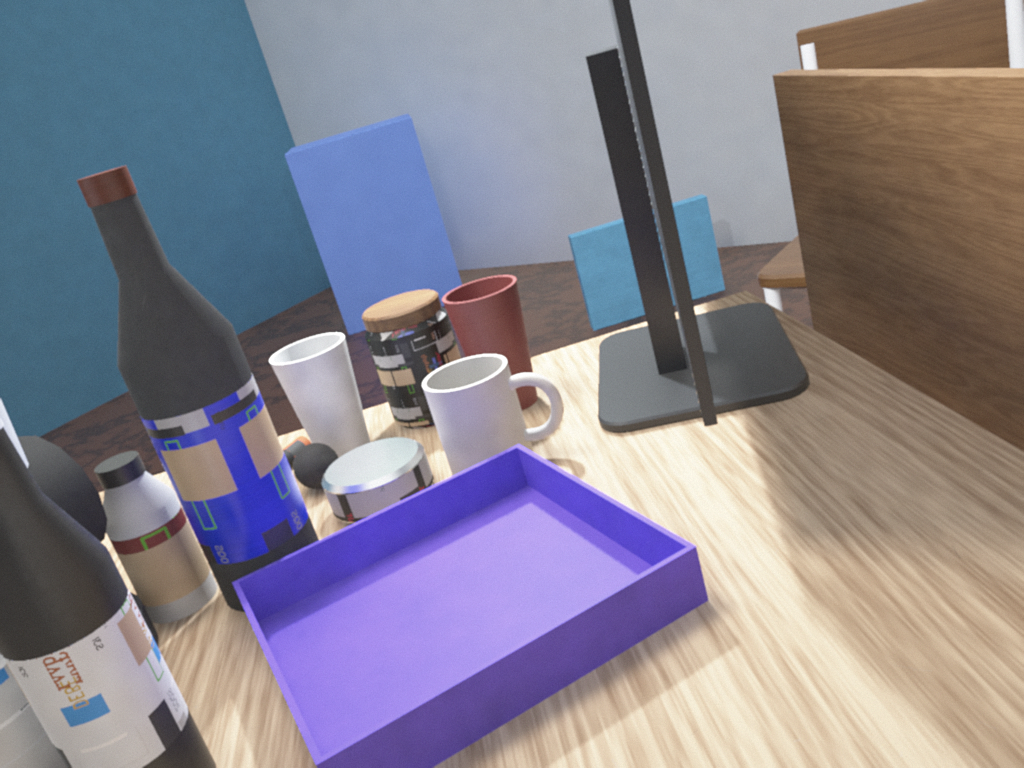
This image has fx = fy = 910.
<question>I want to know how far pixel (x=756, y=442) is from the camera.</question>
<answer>~65.3 cm</answer>
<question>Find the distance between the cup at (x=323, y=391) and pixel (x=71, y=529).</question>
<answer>~37.7 cm</answer>
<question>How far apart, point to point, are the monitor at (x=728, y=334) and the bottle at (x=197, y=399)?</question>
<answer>~47.8 cm</answer>
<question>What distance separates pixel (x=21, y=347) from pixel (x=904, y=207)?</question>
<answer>~382.2 cm</answer>
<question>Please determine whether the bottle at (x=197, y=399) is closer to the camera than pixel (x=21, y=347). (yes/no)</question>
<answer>yes</answer>
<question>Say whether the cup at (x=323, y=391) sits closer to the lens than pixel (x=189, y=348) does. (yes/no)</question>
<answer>no</answer>
